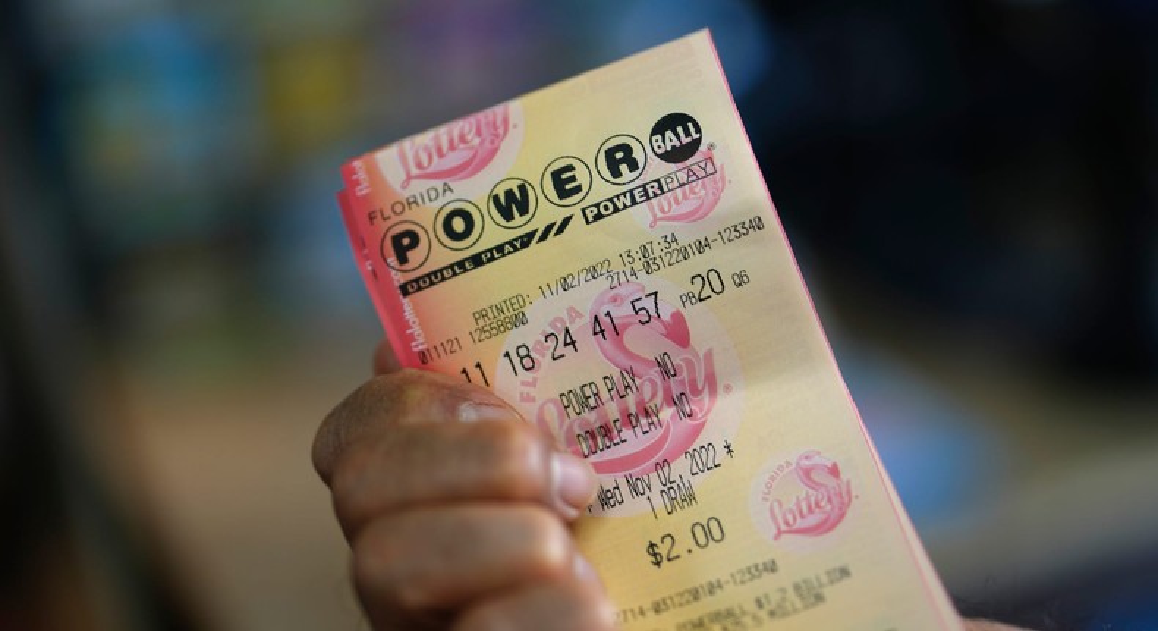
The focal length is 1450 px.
Operator: At what distance from the camera does the lottery ticket at pixel (647,345) appear (centimetres)? A rough figure will do. Number only.
Robot: 30
